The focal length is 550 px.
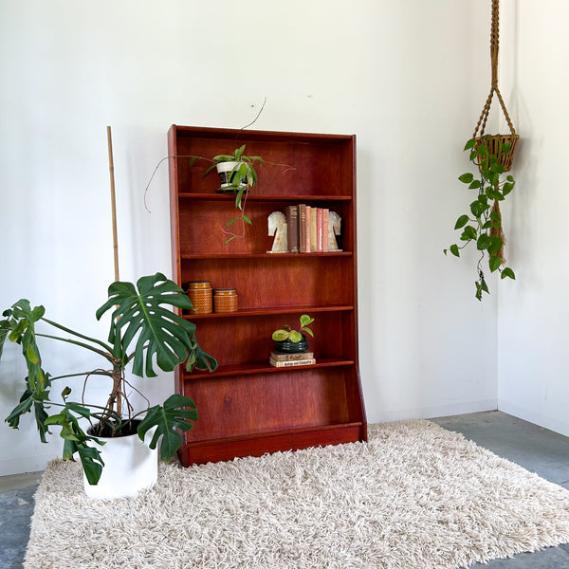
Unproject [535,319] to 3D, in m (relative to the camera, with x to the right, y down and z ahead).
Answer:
(1.63, 0.23, 3.57)

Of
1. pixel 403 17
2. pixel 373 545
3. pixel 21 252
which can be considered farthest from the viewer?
pixel 403 17

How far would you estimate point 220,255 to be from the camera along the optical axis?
2984mm

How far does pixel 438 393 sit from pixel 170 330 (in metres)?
2.15

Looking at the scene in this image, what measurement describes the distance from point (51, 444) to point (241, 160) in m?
1.86

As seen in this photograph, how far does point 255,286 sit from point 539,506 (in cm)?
183

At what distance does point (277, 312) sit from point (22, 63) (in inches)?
74.1

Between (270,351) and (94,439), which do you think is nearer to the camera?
(94,439)

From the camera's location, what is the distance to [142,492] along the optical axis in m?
2.53

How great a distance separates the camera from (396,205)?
3604 mm

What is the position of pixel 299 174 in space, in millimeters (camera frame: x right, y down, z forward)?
(89, -666, 3334)

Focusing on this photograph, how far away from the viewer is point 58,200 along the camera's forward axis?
2.96 meters

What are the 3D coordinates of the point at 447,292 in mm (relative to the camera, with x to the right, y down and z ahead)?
(1111, 55, 3744)

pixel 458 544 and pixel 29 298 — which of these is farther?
pixel 29 298

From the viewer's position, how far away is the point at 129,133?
3.06 m

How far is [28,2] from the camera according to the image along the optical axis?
2865mm

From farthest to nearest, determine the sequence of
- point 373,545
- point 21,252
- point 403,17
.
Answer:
point 403,17 > point 21,252 > point 373,545

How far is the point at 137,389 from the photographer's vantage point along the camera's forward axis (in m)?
3.12

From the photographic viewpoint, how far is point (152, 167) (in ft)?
10.2

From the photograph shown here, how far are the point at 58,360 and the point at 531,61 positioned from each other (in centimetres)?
342

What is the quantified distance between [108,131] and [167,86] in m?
0.51

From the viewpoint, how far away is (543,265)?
348cm

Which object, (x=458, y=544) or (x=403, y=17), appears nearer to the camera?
(x=458, y=544)
